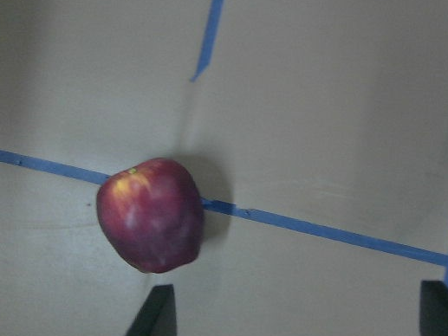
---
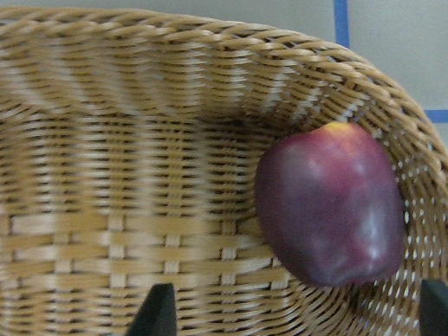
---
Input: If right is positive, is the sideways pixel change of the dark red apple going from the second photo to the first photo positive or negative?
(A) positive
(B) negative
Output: B
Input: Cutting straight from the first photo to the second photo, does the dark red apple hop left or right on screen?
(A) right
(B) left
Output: A
